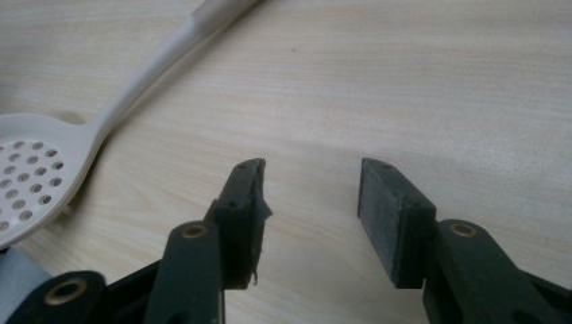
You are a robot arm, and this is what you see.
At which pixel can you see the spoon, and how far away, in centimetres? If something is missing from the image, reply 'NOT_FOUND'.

(41, 173), 19.9 centimeters

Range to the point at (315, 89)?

14.1 centimeters

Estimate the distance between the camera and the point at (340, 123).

13.3 centimeters

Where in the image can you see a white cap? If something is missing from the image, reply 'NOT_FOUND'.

NOT_FOUND

